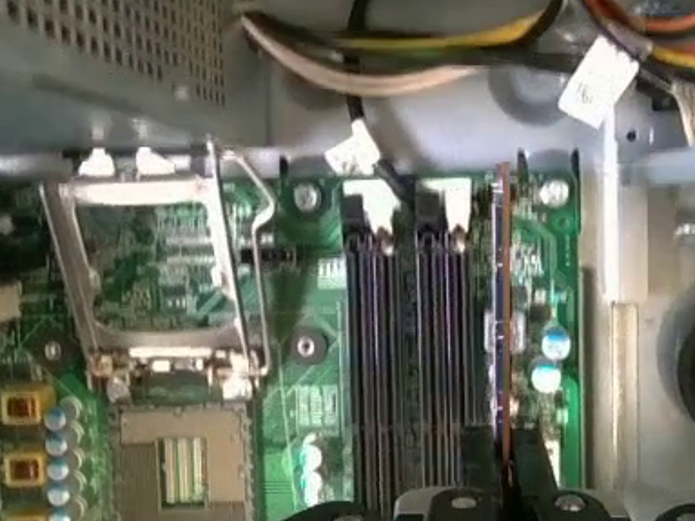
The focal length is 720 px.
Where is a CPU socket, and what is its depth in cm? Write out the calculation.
Location: (178, 454)
Edges: (117, 476), (250, 472)
Size in the image = sqrt((250 - 117)^2 + (476 - 472)^2) = 133 px
Real size ≈ 3.9 cm
Distance from the camera = focal length * real size / size in the image = 720 * 3.9 / 133 = 21.1 cm
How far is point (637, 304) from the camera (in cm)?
22.6
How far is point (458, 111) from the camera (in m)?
0.22
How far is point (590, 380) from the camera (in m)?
0.22
